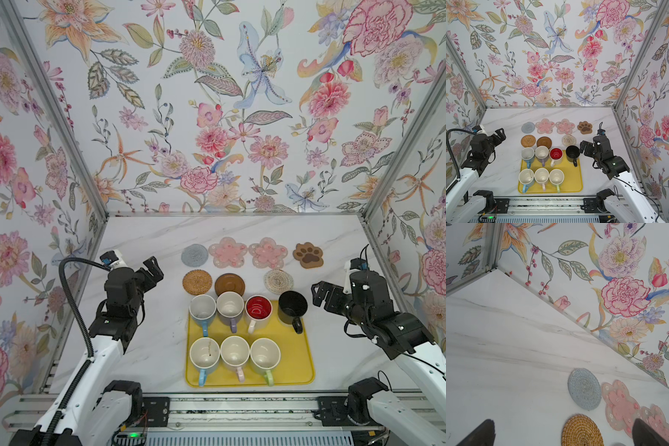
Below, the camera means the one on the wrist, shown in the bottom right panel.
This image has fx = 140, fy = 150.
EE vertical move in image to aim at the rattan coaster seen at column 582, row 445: down
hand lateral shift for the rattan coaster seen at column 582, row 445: right: 4.1 cm
